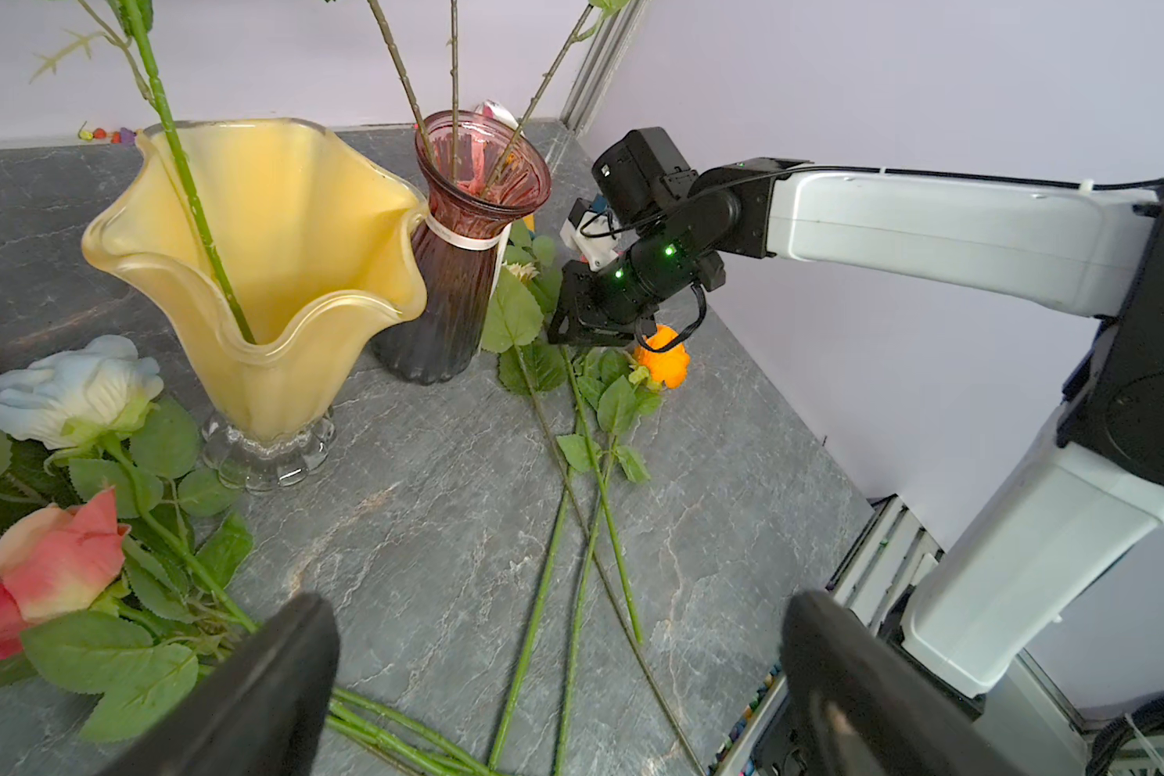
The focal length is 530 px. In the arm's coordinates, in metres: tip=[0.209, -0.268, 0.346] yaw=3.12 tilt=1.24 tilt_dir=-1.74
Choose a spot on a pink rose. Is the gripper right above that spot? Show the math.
Pink rose: pixel (56, 557)
Where the gripper would land: (327, 770)
Gap right in the picture ≈ -0.164 m
Gap up in the picture ≈ 0.073 m
Picture right, in the arm's axes = (cos(yaw), sin(yaw)) = (cos(3.12), sin(3.12)) = (-1.000, 0.022)
Picture up, in the arm's axes = (-sin(yaw), cos(yaw)) = (-0.022, -1.000)
Move = gap right * picture right + gap up * picture up = -0.164 * (-1.000, 0.022) + 0.073 * (-0.022, -1.000) = (0.162, -0.077) m
Goal = tip + move = (0.209, -0.268) + (0.162, -0.077) = (0.371, -0.345) m
Length of the move = sqrt(0.162^2 + (-0.077)^2) = 0.179 m
Lined up (within 0.02 m)? 0.179 >= 0.02, so no
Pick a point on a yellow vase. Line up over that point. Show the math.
Yellow vase: pixel (312, 218)
Where the gripper would land: (327, 770)
Gap right in the picture ≈ -0.093 m
Gap up in the picture ≈ 0.227 m
Picture right, in the arm's axes = (cos(yaw), sin(yaw)) = (cos(3.12), sin(3.12)) = (-1.000, 0.022)
Picture up, in the arm's axes = (-sin(yaw), cos(yaw)) = (-0.022, -1.000)
Move = gap right * picture right + gap up * picture up = -0.093 * (-1.000, 0.022) + 0.227 * (-0.022, -1.000) = (0.088, -0.229) m
Goal = tip + move = (0.209, -0.268) + (0.088, -0.229) = (0.297, -0.497) m
Length of the move = sqrt(0.088^2 + (-0.229)^2) = 0.245 m
Lined up to begin with (within 0.02 m)? 0.245 >= 0.02, so no
